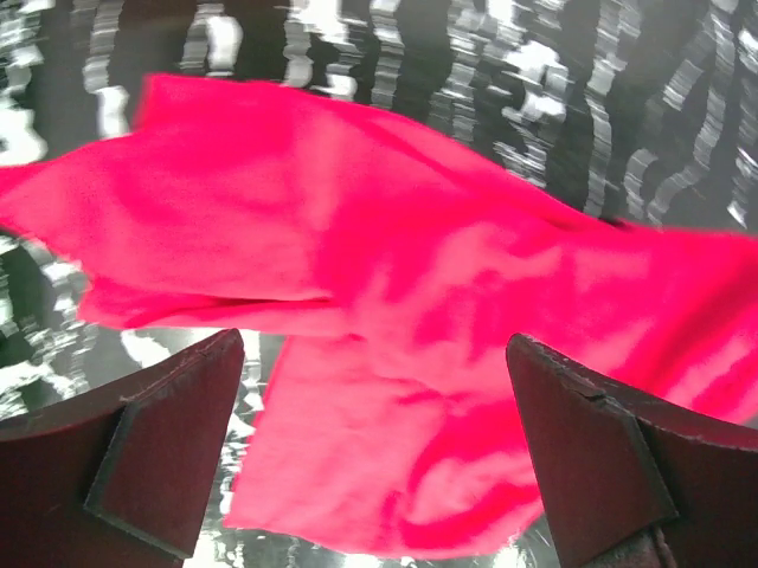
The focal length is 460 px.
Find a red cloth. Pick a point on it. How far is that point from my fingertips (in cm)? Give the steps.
Where the fingertips would meet: pixel (374, 348), depth ≈ 14.9 cm
Red cloth: pixel (258, 206), depth ≈ 25.3 cm
Forward = object depth − fingertip depth = 25.3 − 14.9 = 10.4 cm
Right of the fingertips ≈ -6.5 cm
Down from the fingertips ≈ -6.4 cm
Distance = √(forward² + right² + down²) = √(10.4² + (-6.5)² + (-6.4)²) = 13.8 cm
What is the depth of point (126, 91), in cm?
25.5
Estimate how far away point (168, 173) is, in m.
0.25
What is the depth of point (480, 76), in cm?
27.1
